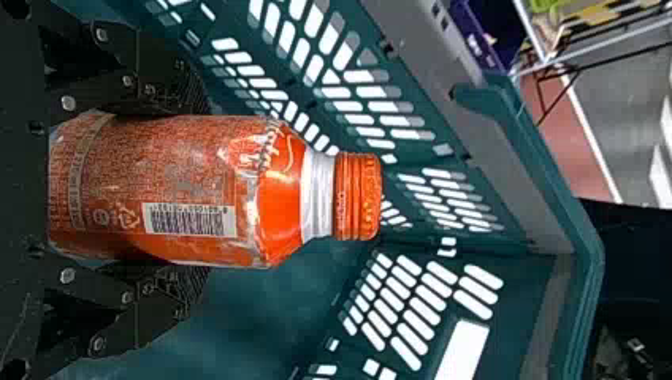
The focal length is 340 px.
(1) What's the ribbed orange cap at pixel (x=357, y=176)'s width? Give it in centimeters. A rough figure will do.
Solution: Approximately 2 centimetres.
(2) Quick one: depth of the bottle at pixel (x=194, y=190)? Give it in centimeters. A rough figure will do.
Solution: Approximately 13 centimetres.
(3) Which one is more in the foreground, the basket at pixel (x=455, y=300) or the ribbed orange cap at pixel (x=357, y=176)?
Solution: The ribbed orange cap.
